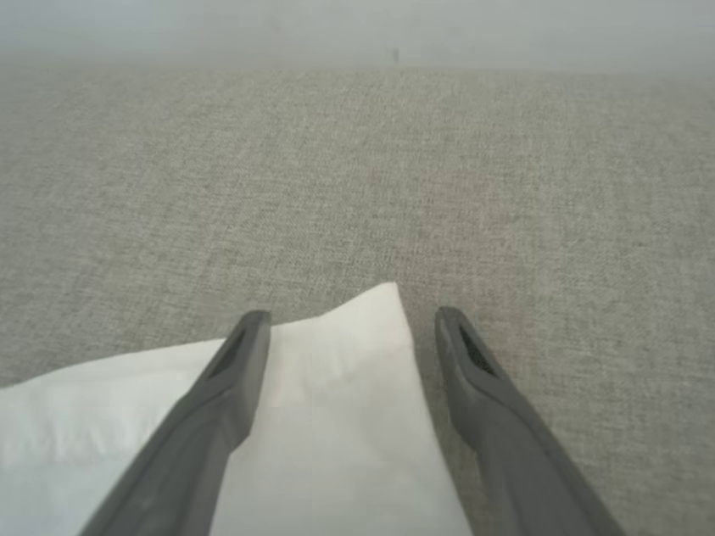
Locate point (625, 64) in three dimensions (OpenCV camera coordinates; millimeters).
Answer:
(153, -116, 232)

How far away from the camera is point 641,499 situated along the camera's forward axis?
9.0cm

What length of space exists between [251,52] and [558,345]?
0.875ft

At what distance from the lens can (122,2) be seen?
0.261 meters

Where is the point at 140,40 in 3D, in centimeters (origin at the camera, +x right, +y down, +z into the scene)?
(-14.8, -15.5, 28.5)

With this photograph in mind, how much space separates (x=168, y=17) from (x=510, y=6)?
207 mm

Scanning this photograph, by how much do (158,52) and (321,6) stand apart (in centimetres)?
12.8

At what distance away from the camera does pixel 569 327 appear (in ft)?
0.358

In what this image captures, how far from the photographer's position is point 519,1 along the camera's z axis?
8.51 inches

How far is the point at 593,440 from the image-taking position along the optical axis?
3.82 inches

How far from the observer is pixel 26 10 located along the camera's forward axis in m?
0.276

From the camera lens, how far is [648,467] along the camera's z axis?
0.094 m

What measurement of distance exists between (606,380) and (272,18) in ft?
0.856

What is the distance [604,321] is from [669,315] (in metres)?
0.020

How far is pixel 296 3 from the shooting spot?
0.799 feet

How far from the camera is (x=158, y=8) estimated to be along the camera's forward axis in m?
0.261

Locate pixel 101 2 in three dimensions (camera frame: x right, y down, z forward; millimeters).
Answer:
(-163, -169, 264)

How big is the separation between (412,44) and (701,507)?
253 millimetres
